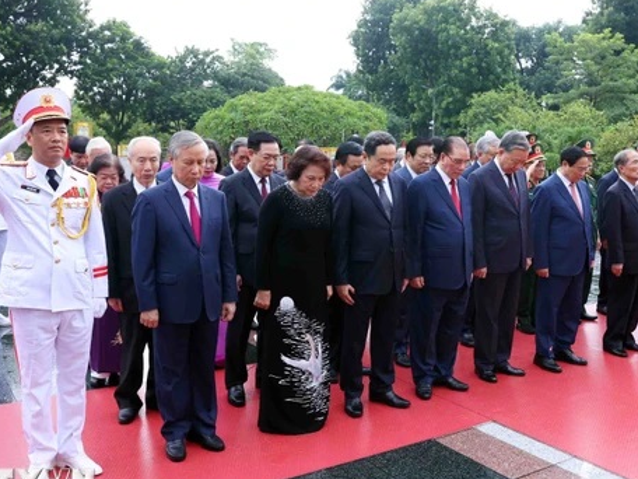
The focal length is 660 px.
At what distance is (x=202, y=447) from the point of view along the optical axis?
364 centimetres

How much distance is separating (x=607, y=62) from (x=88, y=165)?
23991 mm

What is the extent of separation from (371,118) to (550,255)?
1872 centimetres

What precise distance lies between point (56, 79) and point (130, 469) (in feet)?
76.9

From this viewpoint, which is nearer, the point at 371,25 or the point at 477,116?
the point at 477,116

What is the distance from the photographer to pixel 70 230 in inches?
125

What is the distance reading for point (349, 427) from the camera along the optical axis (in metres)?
3.89

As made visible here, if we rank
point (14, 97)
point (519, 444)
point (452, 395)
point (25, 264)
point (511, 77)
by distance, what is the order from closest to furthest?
point (25, 264) < point (519, 444) < point (452, 395) < point (14, 97) < point (511, 77)

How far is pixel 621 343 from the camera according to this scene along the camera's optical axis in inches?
208

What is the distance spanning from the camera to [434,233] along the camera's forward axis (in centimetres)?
430

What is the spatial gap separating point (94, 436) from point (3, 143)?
1.76 meters

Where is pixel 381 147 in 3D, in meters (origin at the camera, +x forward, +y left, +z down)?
(3.91, -0.37, -0.55)

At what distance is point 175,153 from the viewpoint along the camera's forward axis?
343 centimetres

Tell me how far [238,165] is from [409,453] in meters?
2.84

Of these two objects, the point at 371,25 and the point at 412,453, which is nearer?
the point at 412,453

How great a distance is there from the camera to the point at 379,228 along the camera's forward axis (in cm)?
400

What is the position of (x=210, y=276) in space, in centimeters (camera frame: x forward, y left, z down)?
(350, 56, 19)

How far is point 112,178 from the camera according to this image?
4474 millimetres

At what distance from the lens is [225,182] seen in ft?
14.5

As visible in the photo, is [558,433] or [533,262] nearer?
[558,433]

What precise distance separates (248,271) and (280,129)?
58.0 feet

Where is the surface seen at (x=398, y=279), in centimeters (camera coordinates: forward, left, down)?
(407, -49, 25)

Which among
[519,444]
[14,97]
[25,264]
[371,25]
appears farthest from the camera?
[371,25]
